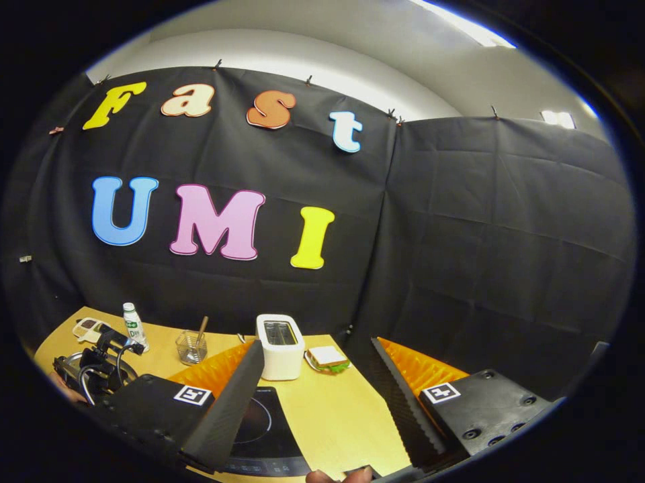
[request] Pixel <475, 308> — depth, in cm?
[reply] 71.7 cm.
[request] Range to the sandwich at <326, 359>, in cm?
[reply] 60.0 cm.
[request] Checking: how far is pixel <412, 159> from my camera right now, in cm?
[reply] 114.6 cm.
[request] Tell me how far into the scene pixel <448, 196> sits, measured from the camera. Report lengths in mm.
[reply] 942 mm.
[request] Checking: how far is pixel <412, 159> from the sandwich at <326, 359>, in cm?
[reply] 125.3 cm.
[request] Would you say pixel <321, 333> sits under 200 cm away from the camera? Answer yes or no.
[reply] Yes.
